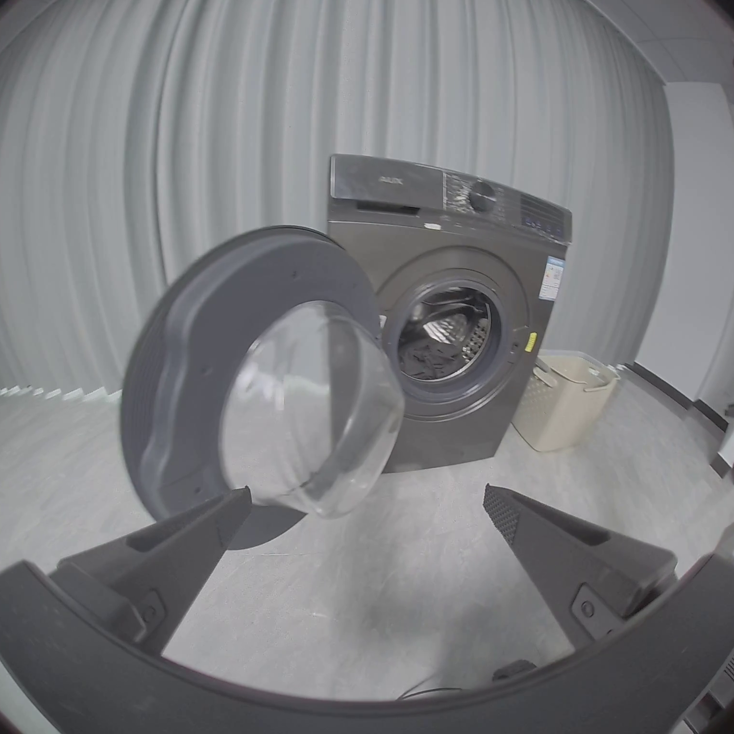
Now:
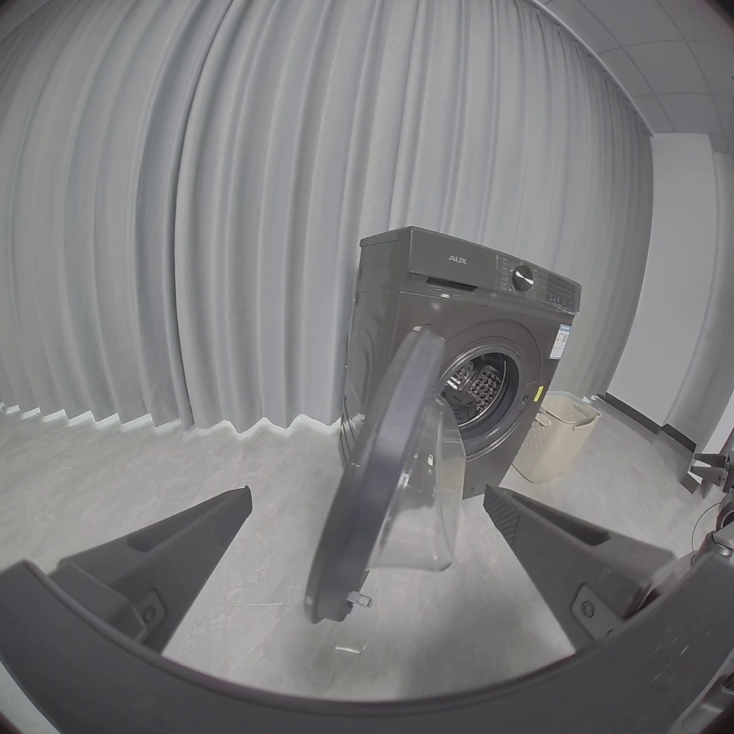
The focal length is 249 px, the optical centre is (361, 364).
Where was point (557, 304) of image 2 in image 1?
[539, 230]
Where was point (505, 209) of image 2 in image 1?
[496, 152]
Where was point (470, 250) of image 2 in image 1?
[406, 169]
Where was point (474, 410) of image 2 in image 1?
[459, 363]
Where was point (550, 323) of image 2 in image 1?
[533, 254]
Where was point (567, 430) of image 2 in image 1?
[576, 391]
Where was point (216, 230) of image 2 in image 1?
[196, 203]
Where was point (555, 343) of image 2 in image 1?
[545, 280]
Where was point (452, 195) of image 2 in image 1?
[431, 140]
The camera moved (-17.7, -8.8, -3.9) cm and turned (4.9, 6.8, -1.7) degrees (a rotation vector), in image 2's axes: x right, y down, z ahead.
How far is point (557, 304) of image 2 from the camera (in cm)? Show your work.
Same point in image 1: (539, 230)
Lens distortion: too large to triangulate
Depth ≈ 55.4 cm
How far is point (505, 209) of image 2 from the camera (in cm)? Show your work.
Same point in image 1: (496, 152)
Lens distortion: too large to triangulate
Depth ≈ 96.0 cm
